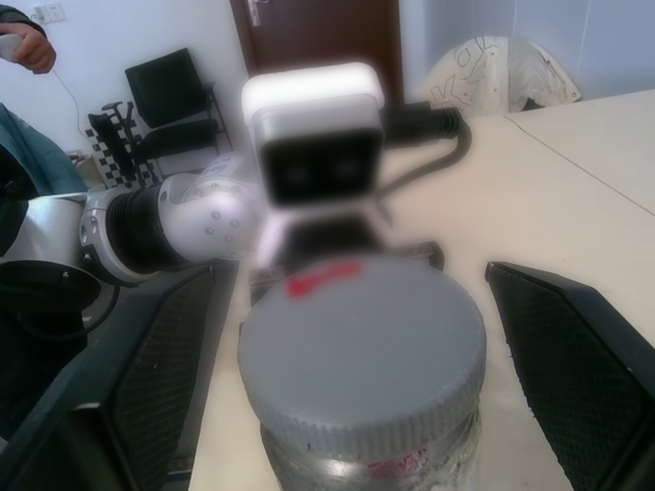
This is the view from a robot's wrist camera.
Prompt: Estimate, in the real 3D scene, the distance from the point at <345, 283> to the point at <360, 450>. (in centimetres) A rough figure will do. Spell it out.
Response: Three centimetres.

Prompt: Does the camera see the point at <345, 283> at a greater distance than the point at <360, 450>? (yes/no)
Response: Yes.

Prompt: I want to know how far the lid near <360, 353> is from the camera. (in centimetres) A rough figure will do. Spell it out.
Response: Seven centimetres.

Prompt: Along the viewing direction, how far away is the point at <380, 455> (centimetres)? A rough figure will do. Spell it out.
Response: Six centimetres.

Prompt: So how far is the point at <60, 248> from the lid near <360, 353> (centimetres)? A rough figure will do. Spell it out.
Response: Twenty-five centimetres.

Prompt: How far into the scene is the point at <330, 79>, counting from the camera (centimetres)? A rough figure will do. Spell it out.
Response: Thirteen centimetres.

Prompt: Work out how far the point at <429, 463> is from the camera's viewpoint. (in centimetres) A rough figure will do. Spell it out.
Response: Seven centimetres.

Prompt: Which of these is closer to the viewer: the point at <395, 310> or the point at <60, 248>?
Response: The point at <395, 310>.

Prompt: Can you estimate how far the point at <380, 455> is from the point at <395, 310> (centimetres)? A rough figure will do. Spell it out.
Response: Three centimetres.

